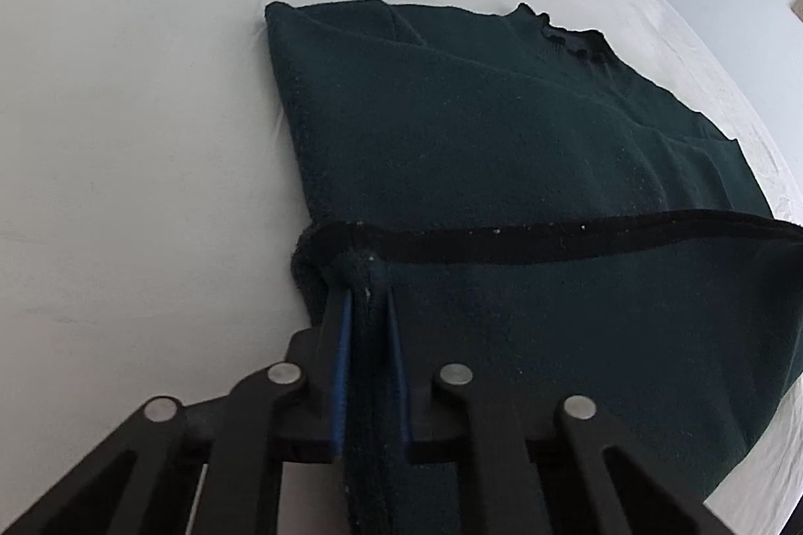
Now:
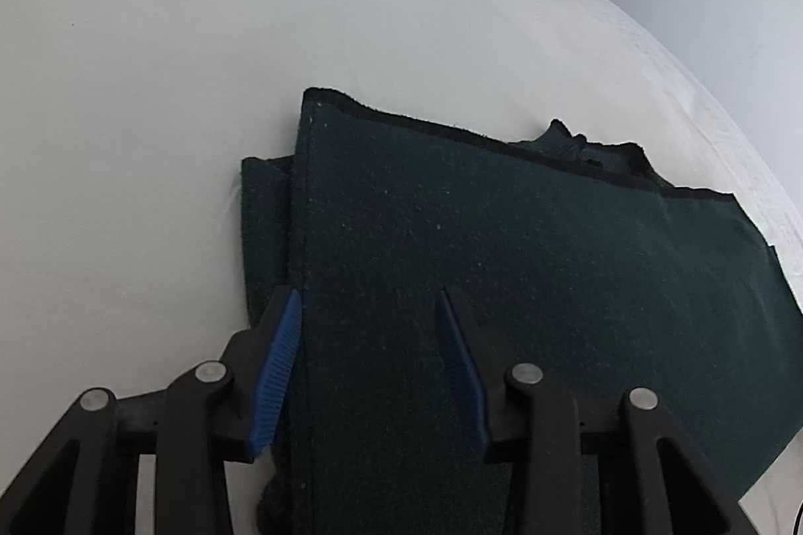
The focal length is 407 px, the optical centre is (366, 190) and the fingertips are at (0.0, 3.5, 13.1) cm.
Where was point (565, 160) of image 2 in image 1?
[531, 37]
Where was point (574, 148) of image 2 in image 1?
[538, 25]
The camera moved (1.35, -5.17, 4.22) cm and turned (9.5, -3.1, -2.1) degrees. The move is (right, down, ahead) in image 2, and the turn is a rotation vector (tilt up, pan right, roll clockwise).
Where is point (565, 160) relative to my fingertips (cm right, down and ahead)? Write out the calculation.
In image 1: (531, 37)
Lens distortion: too large to triangulate
Depth by eye ≈ 25.8 cm
Right of the camera ≈ 13.9 cm
Down from the camera ≈ -2.1 cm
From the fingertips = (right, down, depth) - fingertips = (13.9, -2.1, 25.8) - (0.0, 3.5, 13.1) = (13.9, -5.6, 12.7) cm
Would the fingertips close on that exact spot? no
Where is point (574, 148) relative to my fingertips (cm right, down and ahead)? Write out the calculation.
In image 1: (538, 25)
Lens distortion: too large to triangulate
Depth by eye ≈ 26.8 cm
Right of the camera ≈ 15.2 cm
Down from the camera ≈ -3.1 cm
From the fingertips = (right, down, depth) - fingertips = (15.2, -3.1, 26.8) - (0.0, 3.5, 13.1) = (15.2, -6.6, 13.7) cm
Would the fingertips close on that exact spot? no
